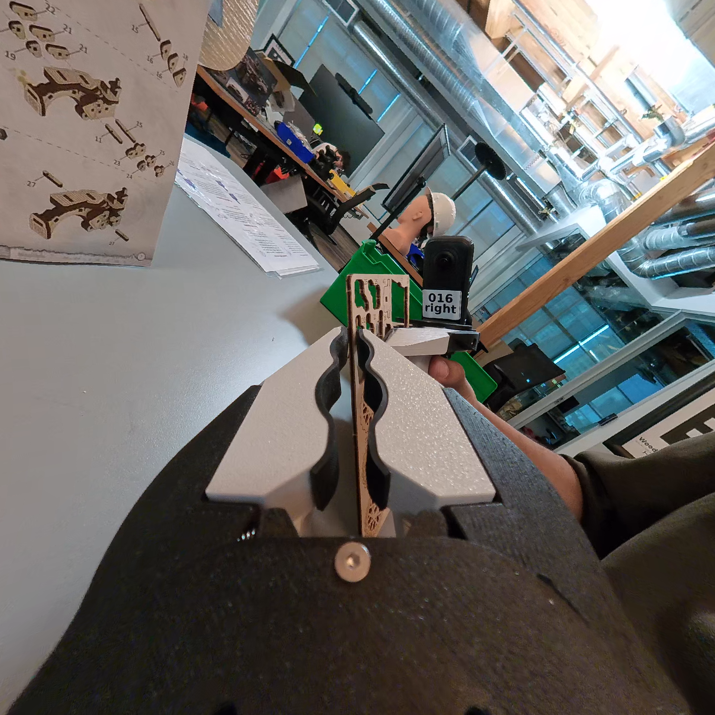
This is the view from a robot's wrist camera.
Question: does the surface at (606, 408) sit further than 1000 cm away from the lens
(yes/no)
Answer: No.

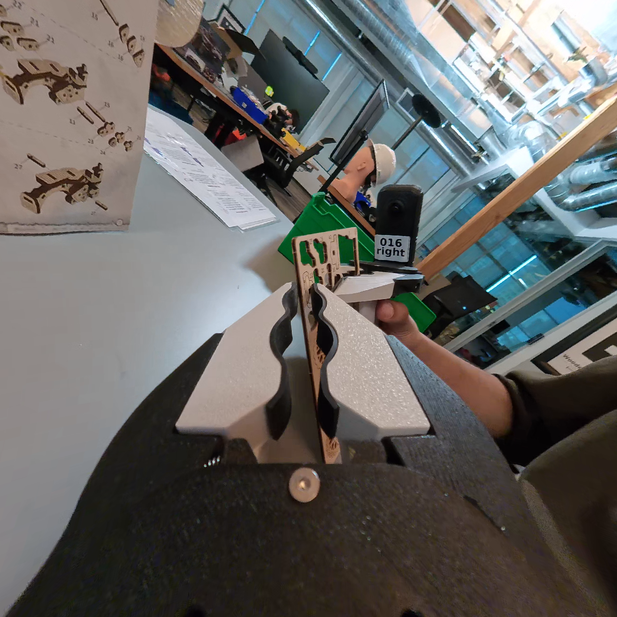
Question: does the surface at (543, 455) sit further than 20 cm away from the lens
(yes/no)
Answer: Yes.

